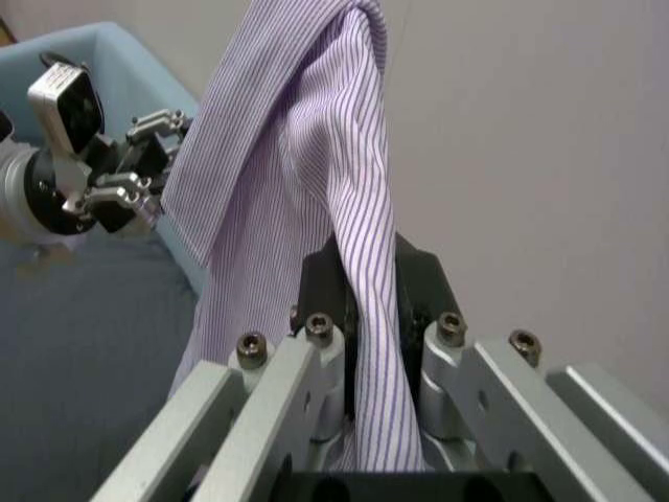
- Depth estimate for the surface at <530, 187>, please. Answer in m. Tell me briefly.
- Somewhere near 0.589 meters.
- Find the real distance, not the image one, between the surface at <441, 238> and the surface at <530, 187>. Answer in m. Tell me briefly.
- Estimated: 0.172 meters.
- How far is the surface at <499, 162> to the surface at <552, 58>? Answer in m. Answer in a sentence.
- I get 0.144 meters.
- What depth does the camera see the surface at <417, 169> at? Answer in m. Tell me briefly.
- 0.702 meters or so.
